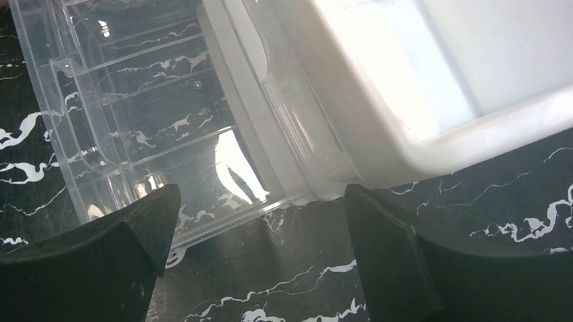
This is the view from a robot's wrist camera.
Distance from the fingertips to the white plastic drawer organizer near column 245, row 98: 192 mm.
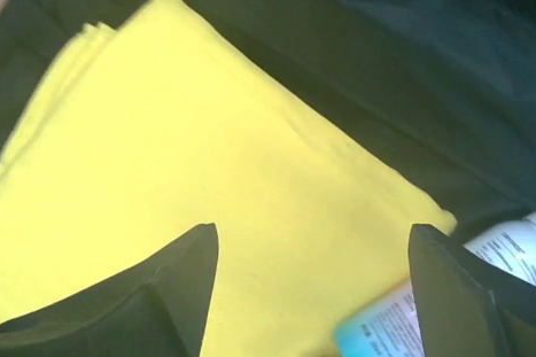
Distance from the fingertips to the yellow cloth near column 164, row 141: 198 mm.
